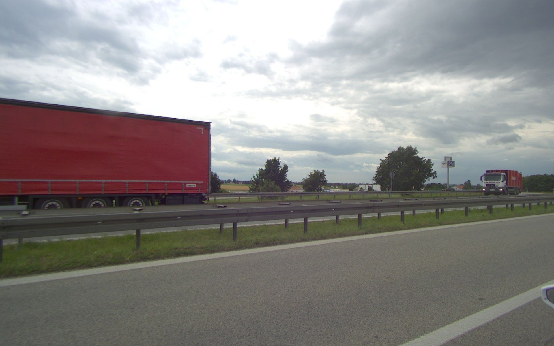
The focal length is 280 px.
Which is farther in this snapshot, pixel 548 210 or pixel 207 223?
pixel 548 210

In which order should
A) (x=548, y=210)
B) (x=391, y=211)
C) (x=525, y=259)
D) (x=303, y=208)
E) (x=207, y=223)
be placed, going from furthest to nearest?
(x=548, y=210)
(x=391, y=211)
(x=207, y=223)
(x=303, y=208)
(x=525, y=259)

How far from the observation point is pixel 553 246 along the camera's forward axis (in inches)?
239

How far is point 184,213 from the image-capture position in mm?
5682

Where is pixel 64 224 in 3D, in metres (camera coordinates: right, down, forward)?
(-3.54, 0.78, 4.69)

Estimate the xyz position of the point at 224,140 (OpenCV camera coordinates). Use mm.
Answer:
(-2527, -1532, 13088)

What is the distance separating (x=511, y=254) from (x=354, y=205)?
3546 mm

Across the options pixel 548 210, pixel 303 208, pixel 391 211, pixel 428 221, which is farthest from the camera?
pixel 548 210

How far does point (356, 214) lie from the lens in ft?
34.6

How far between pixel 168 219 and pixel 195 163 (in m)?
7.28

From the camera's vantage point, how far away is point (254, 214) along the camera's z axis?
6417 mm

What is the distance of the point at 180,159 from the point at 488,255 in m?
10.8

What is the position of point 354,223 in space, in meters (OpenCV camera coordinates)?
(2.13, 1.33, 8.05)

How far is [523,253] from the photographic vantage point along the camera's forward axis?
548 centimetres

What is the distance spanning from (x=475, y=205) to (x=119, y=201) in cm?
1482

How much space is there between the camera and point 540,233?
7.52 metres

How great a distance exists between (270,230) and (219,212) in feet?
5.74

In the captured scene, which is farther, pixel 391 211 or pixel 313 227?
pixel 391 211

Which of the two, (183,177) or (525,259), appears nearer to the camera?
(525,259)

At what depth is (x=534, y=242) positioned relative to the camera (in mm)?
6461

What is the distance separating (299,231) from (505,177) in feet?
147

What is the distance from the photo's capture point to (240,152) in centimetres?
1339

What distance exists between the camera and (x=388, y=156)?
2418 inches
